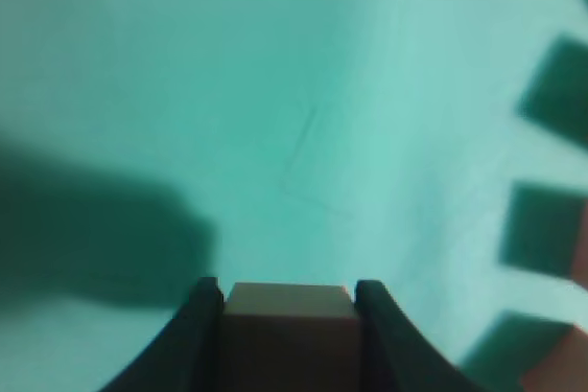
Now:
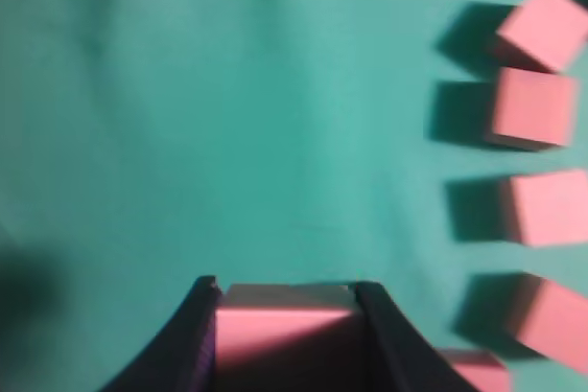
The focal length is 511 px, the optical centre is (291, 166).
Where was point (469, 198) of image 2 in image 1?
[541, 213]
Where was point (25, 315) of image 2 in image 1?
out of view
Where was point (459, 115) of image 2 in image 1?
[570, 93]
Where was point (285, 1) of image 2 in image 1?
out of view
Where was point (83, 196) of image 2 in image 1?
out of view
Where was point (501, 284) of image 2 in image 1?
[540, 333]
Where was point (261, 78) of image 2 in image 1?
out of view
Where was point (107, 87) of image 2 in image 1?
out of view
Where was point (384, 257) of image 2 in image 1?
[401, 260]
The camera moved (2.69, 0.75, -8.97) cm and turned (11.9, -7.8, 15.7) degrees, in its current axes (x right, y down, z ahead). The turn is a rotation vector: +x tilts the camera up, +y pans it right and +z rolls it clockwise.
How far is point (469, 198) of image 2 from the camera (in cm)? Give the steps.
Match in image 1: (541, 213)
Lens distortion: small
Corrected for the turn = (541, 213) rotated by (-11.9, 7.8, -15.7) degrees = (662, 242)
Shift in x = 662 - 469 = 193 px
Pixels from centre = 662 - 291 = 371 px
Depth = (focal length · move right - pixels from centre · move ahead) / shift = (511 · 2.69 - 371 · (-8.97)) / 193 = (1374.59 - (-3327.87)) / 193 = 4702.46 / 193 = 24.4 cm
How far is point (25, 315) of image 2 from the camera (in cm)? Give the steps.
Match in image 1: out of view, so can't triangulate
Depth by eye ≈ 27.1 cm
